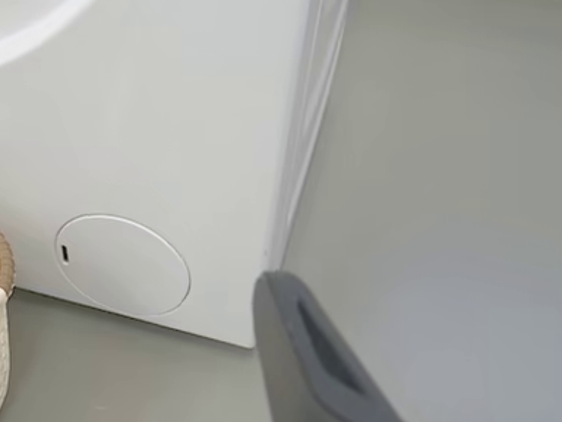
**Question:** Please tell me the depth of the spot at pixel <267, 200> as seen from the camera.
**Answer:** 45.0 centimeters

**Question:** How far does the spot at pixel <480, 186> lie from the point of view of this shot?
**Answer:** 76.9 centimeters

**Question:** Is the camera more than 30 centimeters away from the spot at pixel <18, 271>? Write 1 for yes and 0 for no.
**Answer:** 1

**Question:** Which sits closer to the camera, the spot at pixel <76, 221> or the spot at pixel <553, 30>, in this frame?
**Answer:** The spot at pixel <76, 221>

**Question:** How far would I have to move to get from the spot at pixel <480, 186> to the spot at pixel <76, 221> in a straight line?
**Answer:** 42.2 centimeters

